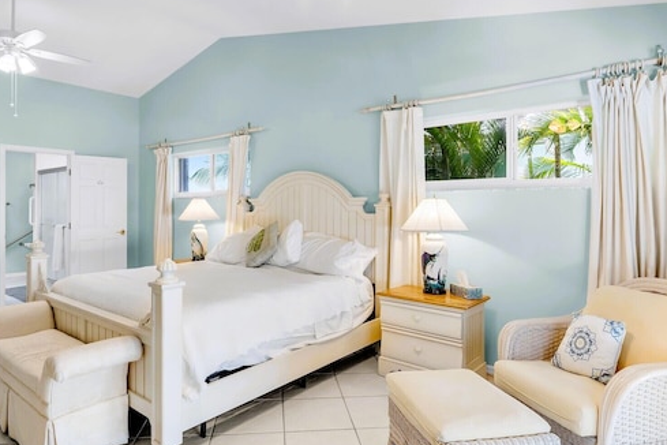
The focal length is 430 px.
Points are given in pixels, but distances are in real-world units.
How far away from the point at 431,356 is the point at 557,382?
1.07 m

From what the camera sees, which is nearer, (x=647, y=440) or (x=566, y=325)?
(x=647, y=440)

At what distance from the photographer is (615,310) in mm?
2415

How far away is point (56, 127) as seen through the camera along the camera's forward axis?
5344 mm

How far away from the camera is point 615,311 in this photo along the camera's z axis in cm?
241

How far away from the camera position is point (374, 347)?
3.88 m

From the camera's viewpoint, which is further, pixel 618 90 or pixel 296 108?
pixel 296 108

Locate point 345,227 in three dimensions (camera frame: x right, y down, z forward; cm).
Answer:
(11, 4, 396)

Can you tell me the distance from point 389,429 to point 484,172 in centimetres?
207

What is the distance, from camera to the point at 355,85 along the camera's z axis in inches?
157

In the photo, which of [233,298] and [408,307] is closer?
[233,298]

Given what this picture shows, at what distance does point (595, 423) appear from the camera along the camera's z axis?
192 centimetres

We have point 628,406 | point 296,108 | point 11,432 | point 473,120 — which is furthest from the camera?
point 296,108

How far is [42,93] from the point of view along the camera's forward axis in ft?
17.1

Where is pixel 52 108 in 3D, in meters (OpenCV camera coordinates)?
(-3.61, -1.47, 5.30)

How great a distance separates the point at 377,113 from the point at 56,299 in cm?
290

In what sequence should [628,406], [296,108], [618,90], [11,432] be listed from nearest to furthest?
[628,406], [11,432], [618,90], [296,108]

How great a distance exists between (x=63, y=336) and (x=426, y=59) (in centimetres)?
336

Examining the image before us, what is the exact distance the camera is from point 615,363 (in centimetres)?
220

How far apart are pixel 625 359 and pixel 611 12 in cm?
214

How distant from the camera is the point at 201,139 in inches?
206

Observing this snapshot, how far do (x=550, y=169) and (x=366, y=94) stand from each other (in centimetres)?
166

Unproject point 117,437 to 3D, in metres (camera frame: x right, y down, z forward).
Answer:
(-1.14, 1.13, 2.27)
